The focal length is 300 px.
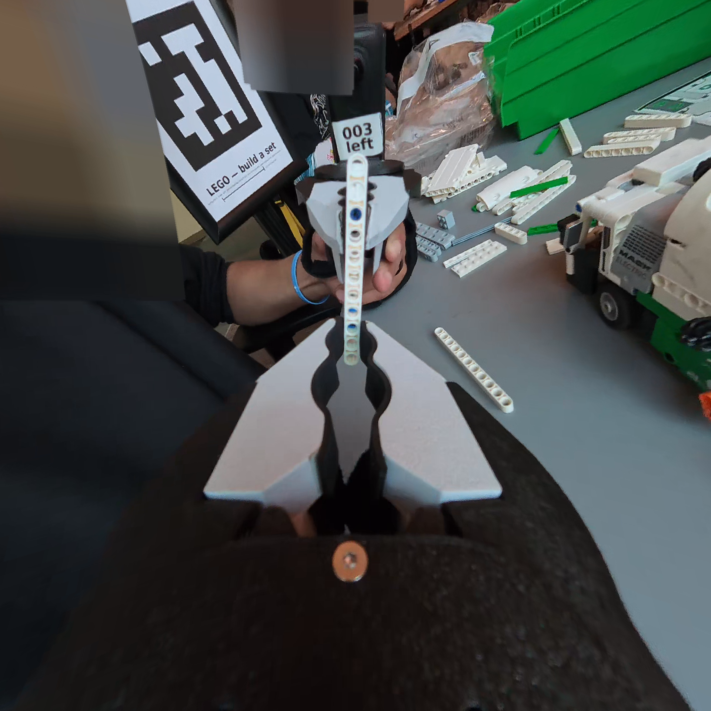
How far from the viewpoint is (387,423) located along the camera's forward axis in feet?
0.264

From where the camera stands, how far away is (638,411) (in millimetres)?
155

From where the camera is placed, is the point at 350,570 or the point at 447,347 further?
the point at 447,347

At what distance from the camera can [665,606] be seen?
11.4 cm

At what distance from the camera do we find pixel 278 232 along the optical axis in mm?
586

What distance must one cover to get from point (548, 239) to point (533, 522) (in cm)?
27.4

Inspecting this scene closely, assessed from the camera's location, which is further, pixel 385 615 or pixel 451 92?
pixel 451 92

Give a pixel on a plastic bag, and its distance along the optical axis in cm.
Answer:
[442,88], 40.1 cm

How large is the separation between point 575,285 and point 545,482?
0.189 meters

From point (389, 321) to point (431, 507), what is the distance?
0.237 meters

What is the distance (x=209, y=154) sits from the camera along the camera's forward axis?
0.449 m

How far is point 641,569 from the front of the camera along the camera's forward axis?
0.400 ft

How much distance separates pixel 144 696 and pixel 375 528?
155 mm

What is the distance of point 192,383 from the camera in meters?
0.271

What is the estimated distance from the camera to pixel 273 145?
51.7cm

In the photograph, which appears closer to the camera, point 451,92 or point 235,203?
point 451,92

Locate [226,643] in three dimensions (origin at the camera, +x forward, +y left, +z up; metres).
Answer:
(0.041, 0.018, -0.040)

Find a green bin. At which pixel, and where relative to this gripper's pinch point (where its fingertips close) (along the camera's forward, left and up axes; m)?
(596,57), offset (0.163, -0.256, 0.300)

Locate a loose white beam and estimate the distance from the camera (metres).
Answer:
(473, 369), 0.208 metres

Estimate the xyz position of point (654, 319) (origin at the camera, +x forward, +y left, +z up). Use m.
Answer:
(0.150, -0.150, 0.018)

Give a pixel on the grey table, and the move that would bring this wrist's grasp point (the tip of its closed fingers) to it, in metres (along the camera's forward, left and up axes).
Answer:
(538, 442), offset (0.015, -0.103, -0.064)
